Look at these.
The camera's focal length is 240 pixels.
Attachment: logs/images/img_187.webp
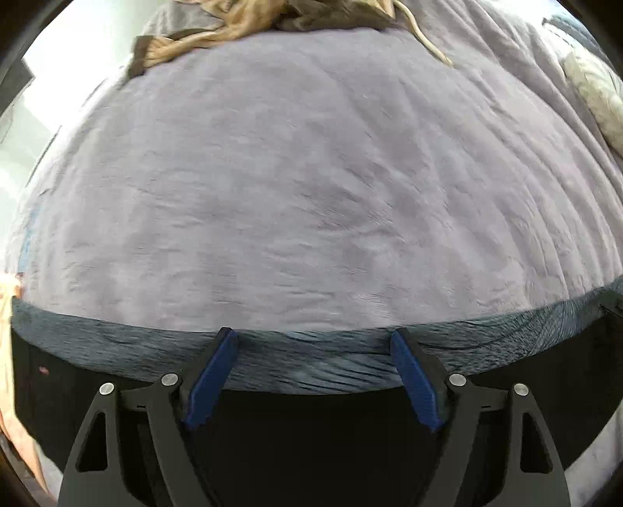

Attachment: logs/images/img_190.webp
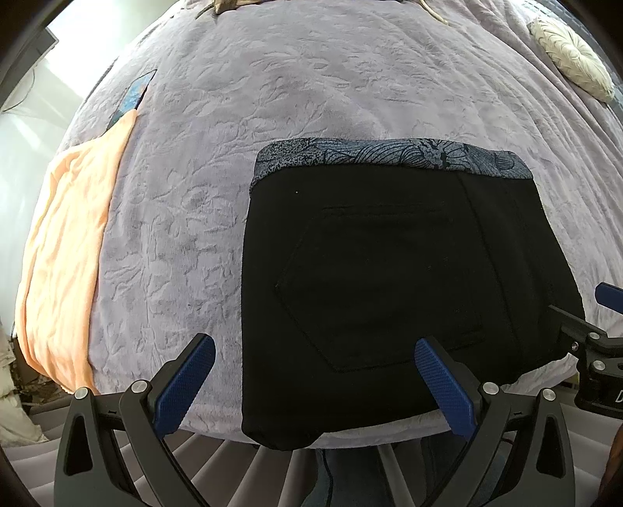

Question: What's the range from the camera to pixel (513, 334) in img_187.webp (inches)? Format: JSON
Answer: {"result_in": 4.3}

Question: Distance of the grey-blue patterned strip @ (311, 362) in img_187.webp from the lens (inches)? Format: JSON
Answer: {"result_in": 4.4}

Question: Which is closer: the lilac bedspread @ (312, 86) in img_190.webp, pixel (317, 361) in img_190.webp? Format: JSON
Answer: {"result": "pixel (317, 361) in img_190.webp"}

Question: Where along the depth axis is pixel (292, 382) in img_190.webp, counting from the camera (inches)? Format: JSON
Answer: {"result_in": 4.6}

